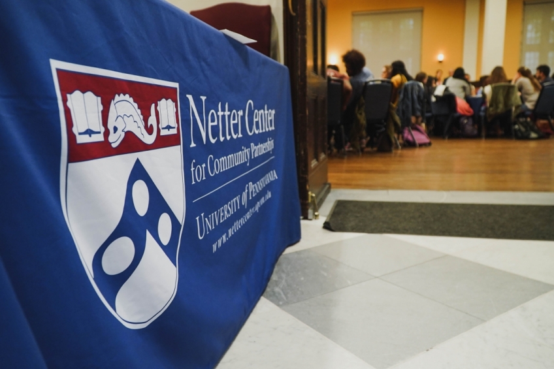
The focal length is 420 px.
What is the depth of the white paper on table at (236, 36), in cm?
113.4
